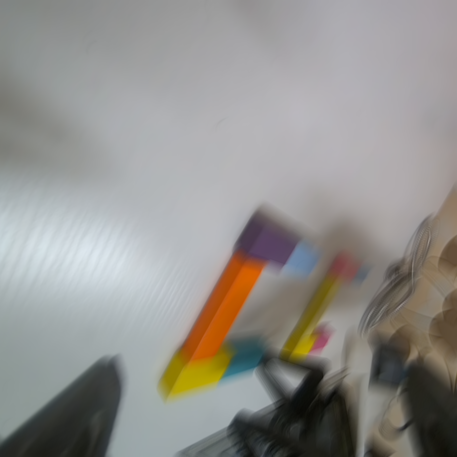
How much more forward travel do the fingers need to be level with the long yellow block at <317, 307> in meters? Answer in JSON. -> {"answer_m": 0.226}
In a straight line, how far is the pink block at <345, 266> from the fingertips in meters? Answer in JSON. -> {"answer_m": 0.308}
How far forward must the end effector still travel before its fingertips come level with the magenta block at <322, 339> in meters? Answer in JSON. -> {"answer_m": 0.256}
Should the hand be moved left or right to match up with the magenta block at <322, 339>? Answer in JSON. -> {"answer": "right"}
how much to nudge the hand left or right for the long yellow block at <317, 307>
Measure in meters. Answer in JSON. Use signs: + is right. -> {"right_m": 0.070}
